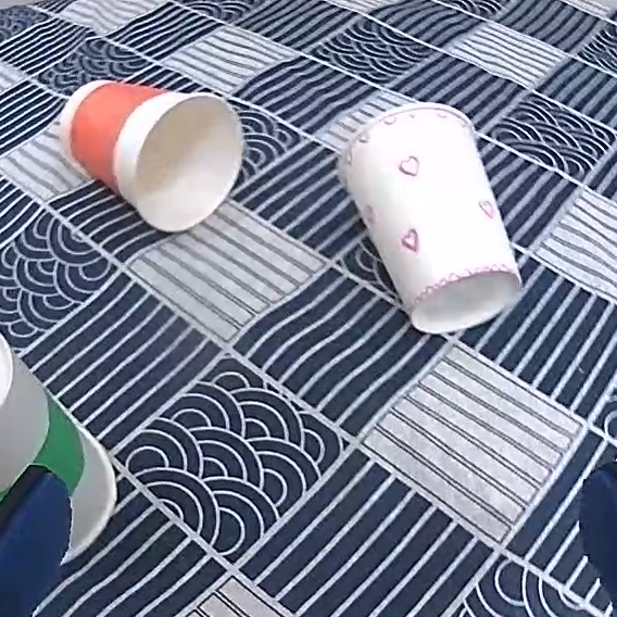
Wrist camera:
[request] Does hugging the right side of the frame give more or less clearance from the red-and-white cup at (155, 154) than hugging the left side?
[reply] More
[request] For someone standing across from the camera and looking straight back at it, is the red-and-white cup at (155, 154) to the left or right of the heart-print cup at (432, 225)?
[reply] Right
